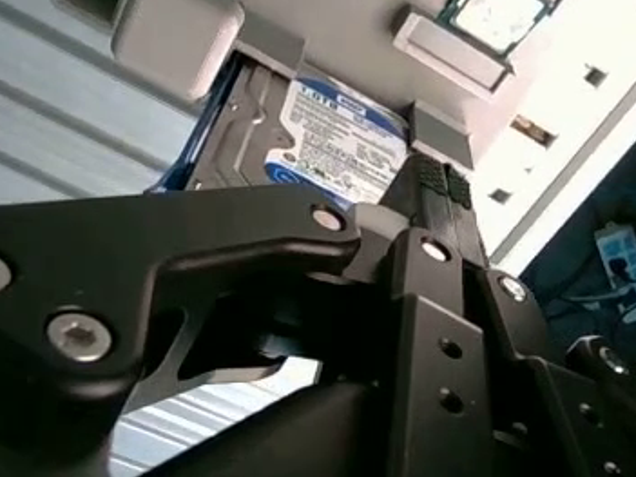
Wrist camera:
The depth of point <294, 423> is 8.1 centimetres.
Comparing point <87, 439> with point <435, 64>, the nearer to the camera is point <87, 439>.
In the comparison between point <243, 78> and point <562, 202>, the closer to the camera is point <243, 78>.
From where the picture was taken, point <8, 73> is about 37.2 centimetres away.
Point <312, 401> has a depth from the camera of 8.6 centimetres.
